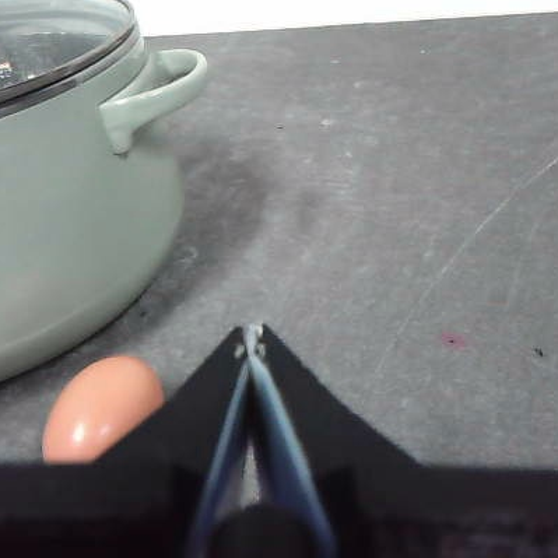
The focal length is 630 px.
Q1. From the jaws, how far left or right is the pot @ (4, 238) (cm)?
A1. 9.9 centimeters to the left

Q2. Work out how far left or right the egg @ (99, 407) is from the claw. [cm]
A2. 5.7 centimeters to the left

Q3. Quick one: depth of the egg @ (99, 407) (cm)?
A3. about 24.0 centimeters

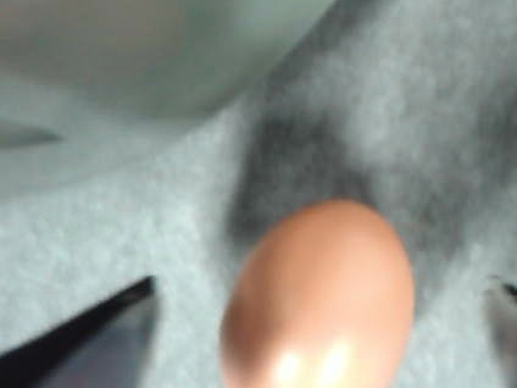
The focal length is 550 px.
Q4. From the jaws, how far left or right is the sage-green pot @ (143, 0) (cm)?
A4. 1.7 centimeters to the left

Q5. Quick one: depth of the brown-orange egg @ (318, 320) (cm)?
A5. about 11.6 centimeters

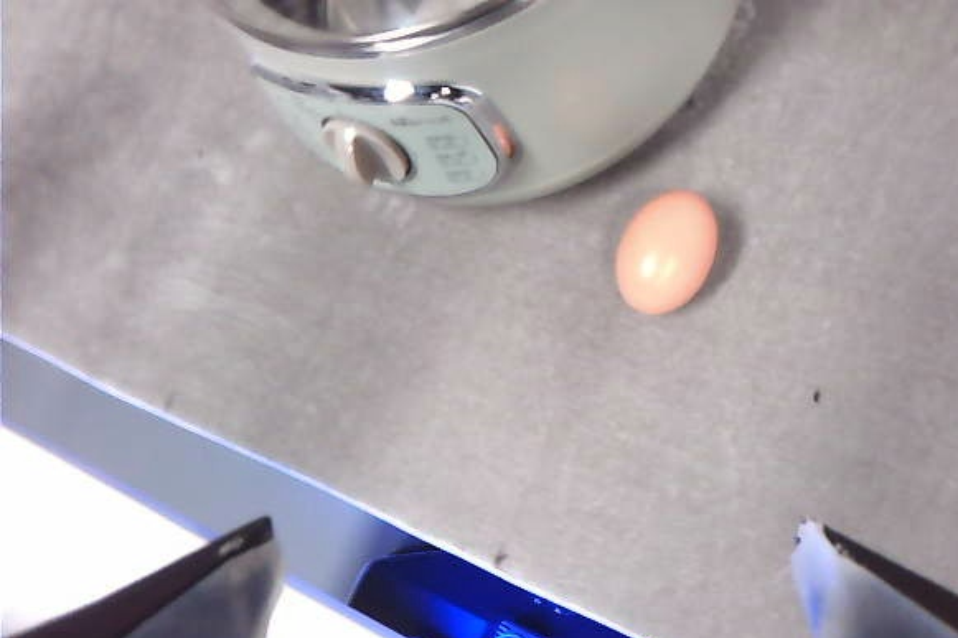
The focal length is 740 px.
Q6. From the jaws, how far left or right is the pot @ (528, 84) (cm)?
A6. 0.4 centimeters to the left

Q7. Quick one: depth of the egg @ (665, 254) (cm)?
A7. about 32.9 centimeters

